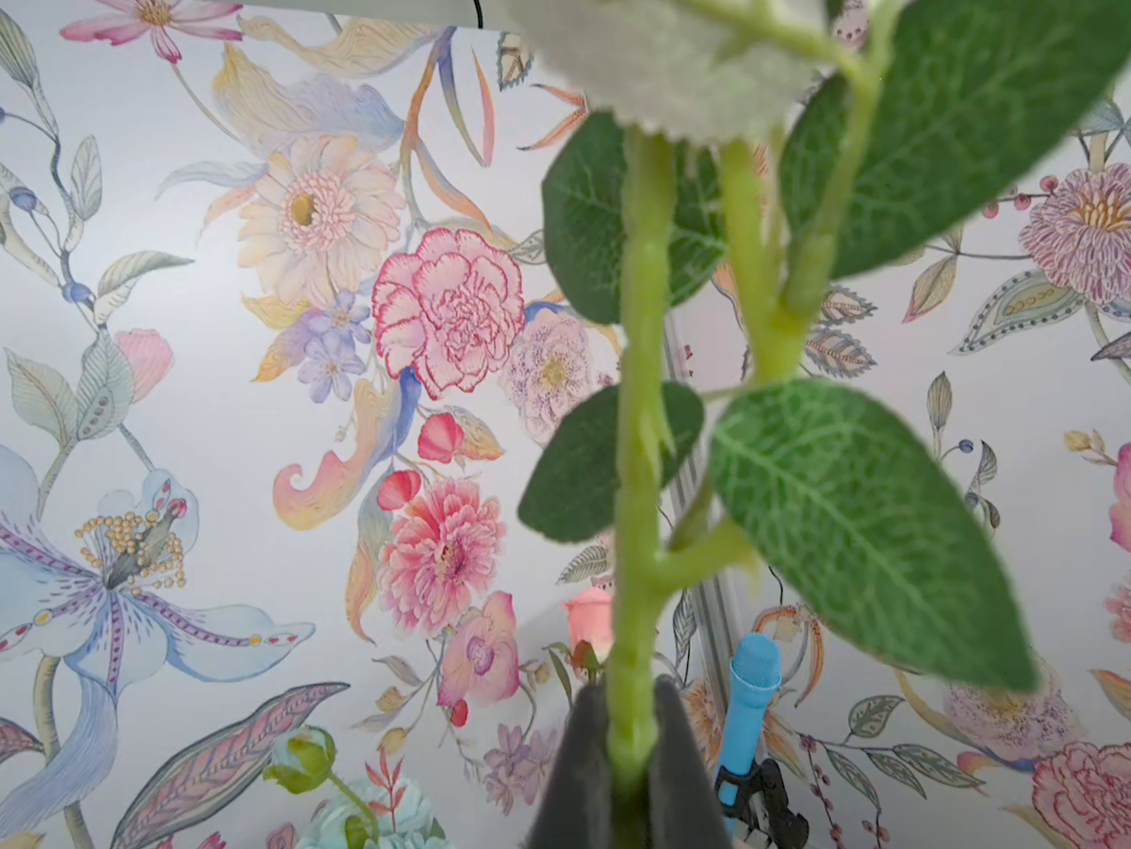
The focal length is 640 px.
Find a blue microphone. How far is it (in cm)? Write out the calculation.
Location: (756, 670)
Edges: (744, 776), (760, 634)
Size in pixels = sqrt((760 - 744)^2 + (776 - 634)^2) = 143 px
Real size ≈ 13.6 cm
Depth = focal length * real size / size in pixels = 640 * 13.6 / 143 = 60.9 cm
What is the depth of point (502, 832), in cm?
60.4
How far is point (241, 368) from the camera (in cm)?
48.3
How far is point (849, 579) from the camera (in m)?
0.066
